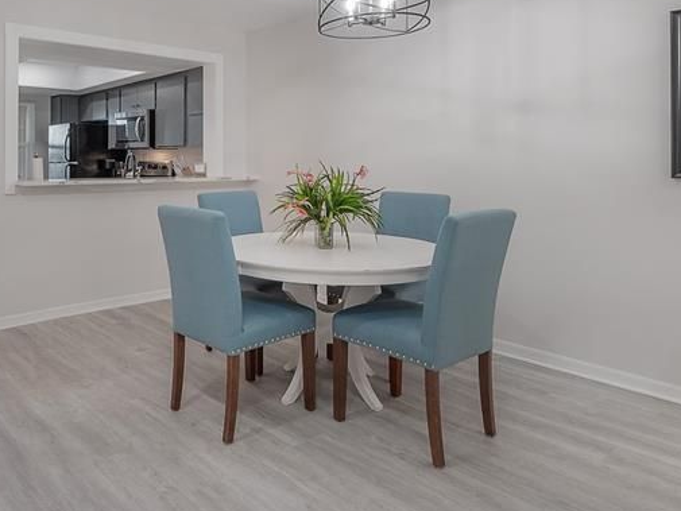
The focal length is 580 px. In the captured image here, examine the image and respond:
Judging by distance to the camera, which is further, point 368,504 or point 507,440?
point 507,440

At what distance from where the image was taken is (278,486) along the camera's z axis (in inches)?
86.2

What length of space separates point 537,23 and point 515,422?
84.9 inches

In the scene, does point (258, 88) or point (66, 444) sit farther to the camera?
point (258, 88)

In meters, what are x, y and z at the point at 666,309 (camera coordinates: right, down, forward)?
(1.54, 0.23, 3.29)

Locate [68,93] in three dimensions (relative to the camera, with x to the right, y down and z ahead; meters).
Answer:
(-3.73, -2.21, 7.13)

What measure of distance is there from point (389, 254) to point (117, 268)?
2.47m

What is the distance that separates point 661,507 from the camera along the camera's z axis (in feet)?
7.58

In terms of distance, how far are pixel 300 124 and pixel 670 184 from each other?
2506 mm

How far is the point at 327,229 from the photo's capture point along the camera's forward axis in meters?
2.86

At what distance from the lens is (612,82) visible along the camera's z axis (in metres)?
3.27

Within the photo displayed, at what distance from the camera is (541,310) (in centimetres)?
368

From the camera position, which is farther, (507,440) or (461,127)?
(461,127)

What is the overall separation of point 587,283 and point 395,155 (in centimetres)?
138

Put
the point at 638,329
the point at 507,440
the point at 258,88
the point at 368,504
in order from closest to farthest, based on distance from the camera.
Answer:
the point at 368,504 < the point at 507,440 < the point at 638,329 < the point at 258,88

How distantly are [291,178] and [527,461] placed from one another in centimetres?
289

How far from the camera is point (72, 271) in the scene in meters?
3.97

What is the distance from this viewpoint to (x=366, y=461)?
243 cm

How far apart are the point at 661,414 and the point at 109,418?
8.25 feet

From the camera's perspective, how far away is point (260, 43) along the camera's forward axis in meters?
4.86

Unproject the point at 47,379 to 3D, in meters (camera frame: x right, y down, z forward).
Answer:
(-1.54, 0.65, 2.88)

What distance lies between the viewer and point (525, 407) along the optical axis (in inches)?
120

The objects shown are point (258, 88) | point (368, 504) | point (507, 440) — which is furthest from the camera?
point (258, 88)
